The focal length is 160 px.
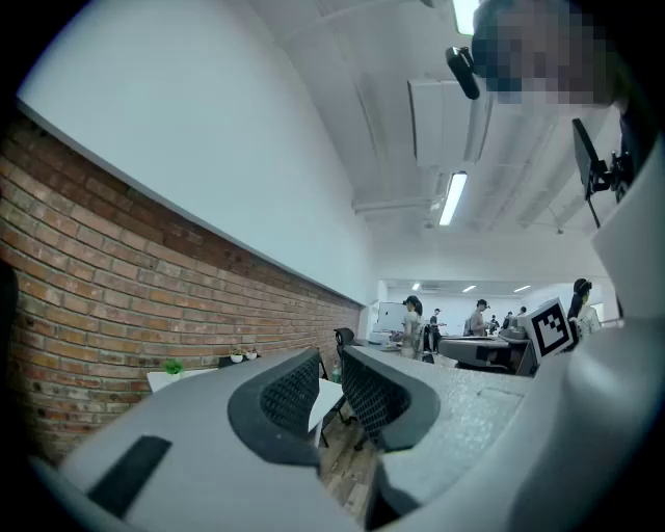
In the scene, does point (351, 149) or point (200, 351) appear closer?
point (200, 351)

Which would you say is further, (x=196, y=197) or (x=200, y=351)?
(x=200, y=351)

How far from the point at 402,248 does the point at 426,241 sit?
1.979 feet

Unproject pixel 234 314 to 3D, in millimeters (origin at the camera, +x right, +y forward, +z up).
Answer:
(-567, 807, -283)

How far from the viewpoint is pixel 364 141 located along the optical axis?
1695 mm

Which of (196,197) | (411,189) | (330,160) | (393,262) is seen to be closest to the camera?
(196,197)

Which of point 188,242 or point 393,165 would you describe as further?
point 393,165

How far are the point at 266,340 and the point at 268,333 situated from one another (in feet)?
0.179

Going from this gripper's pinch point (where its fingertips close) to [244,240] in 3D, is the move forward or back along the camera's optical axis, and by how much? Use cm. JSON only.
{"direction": "forward", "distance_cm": 62.6}

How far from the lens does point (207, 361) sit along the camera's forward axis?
24.41 inches

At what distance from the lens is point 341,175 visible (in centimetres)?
195.5

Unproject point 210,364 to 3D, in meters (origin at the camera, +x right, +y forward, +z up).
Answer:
(-0.648, 0.633, -0.527)

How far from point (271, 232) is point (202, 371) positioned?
0.859m

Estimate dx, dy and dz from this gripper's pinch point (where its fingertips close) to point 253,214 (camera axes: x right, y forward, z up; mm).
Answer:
(-431, 659, 327)

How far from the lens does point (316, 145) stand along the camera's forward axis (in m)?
1.338

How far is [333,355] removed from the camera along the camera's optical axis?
207.9cm

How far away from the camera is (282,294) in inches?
46.90

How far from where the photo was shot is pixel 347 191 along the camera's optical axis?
2.166m

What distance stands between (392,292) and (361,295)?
7.503 ft

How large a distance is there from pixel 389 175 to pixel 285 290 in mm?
2273

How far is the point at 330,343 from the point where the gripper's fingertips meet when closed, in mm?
2169

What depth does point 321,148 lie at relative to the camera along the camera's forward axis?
143.2 cm

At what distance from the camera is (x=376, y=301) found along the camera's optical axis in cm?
368.9

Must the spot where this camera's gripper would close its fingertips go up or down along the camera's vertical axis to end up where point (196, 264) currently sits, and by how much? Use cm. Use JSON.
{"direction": "up", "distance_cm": 5.9}

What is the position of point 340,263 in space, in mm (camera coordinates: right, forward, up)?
(100, 1905, 27)

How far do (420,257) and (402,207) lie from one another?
1.675 metres

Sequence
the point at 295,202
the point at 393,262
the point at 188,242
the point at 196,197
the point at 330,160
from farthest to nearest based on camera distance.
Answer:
the point at 393,262
the point at 330,160
the point at 295,202
the point at 188,242
the point at 196,197
